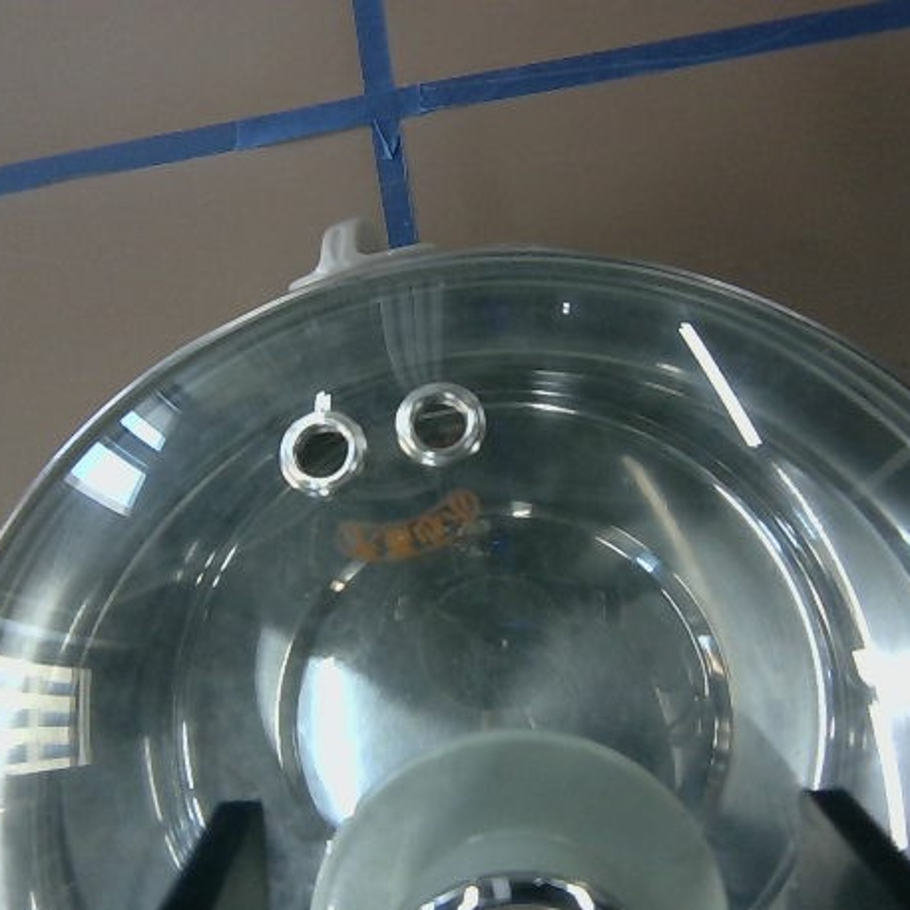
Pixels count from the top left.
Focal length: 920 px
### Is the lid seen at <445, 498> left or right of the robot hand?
left

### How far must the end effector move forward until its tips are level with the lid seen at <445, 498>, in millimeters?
106

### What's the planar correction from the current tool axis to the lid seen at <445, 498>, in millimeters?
16 left, then 43 up

